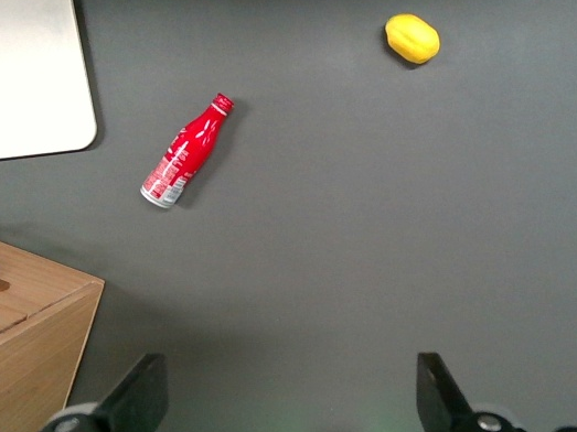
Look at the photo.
<question>Viewed in portrait after a clockwise quarter-turn, does the wooden drawer cabinet at pixel (11, 336) lie toward the top or bottom?</question>
<answer>top</answer>
<question>If the image were rotated 90 degrees counterclockwise, would the coke bottle at pixel (187, 154) be below or above the yellow lemon?</question>
<answer>below</answer>
<question>Sweeping your eyes across from the right edge, would the coke bottle at pixel (187, 154) be seen after or before the midpoint?</question>
<answer>after</answer>
<question>Sweeping your gaze down the frame from its upper edge, which would you notice first, the yellow lemon or the coke bottle at pixel (187, 154)?</question>
<answer>the yellow lemon</answer>
